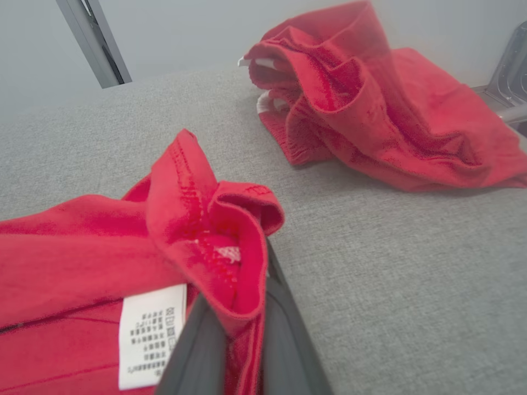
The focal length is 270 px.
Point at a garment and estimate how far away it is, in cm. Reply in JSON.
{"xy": [362, 105], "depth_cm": 10.6}
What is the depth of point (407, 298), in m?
0.11
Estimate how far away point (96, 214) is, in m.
0.13
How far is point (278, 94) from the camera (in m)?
0.18
